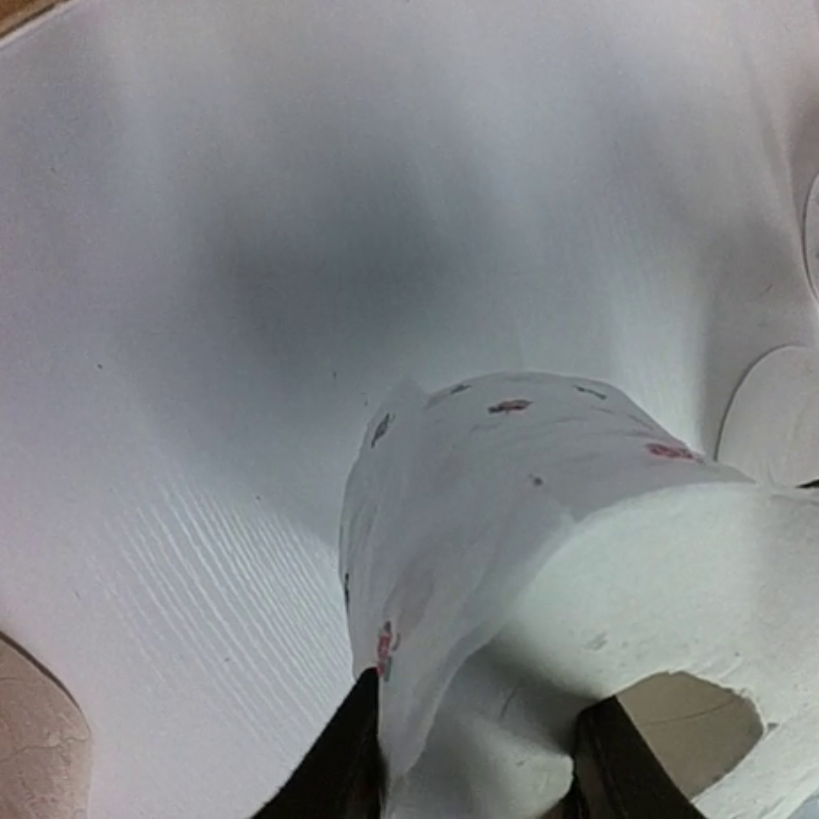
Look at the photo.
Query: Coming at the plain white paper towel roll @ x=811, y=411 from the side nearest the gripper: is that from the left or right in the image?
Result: left
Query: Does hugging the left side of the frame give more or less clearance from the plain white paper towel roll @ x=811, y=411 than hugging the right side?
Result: more
